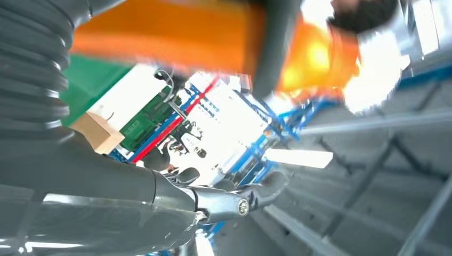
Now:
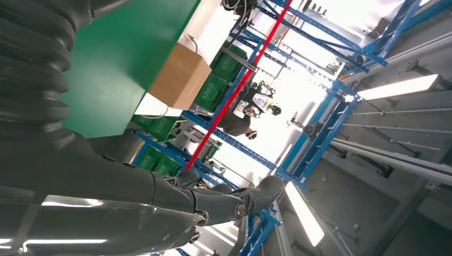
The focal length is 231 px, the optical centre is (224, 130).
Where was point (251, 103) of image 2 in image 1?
[179, 141]
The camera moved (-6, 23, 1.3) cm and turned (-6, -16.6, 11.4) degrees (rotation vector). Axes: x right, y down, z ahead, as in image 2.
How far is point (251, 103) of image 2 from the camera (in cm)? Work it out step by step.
Match in image 1: (179, 141)
Lens distortion: small
With the camera's turn undone = (179, 141) rotated by (6, 16.6, -11.4) degrees = (247, 119)
Parallax in y = 119 − 103 = 16 px
Pixels from centre = 119 − 130 = -11 px
Depth = (focal length × move down − pixels from centre × move ahead) ÷ parallax = (231 × 23 − (-11) × 1.3) ÷ 16 = (5313 − (-14.3)) ÷ 16 = 5327.3 ÷ 16 = 333.0 cm
